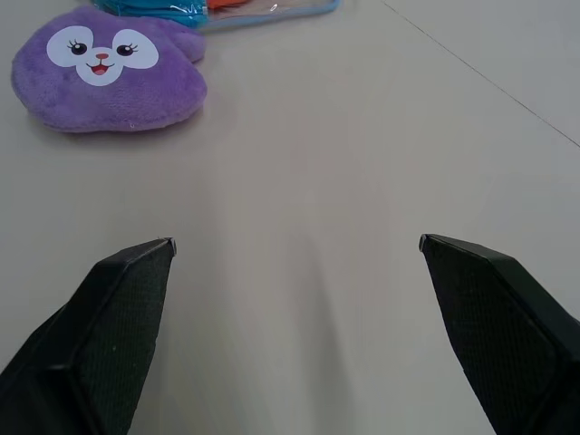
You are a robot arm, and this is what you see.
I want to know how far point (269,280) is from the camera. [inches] ~6.6 inches.
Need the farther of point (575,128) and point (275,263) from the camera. Point (575,128).
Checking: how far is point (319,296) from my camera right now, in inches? ~6.5 inches.
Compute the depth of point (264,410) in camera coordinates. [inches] ~5.4 inches.
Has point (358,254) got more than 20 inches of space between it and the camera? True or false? False.
